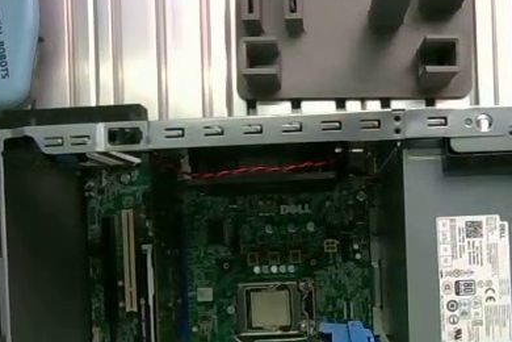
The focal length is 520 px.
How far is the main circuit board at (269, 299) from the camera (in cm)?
44.9
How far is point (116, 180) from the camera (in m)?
0.45
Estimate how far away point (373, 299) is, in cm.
45.0
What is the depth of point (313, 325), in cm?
44.4
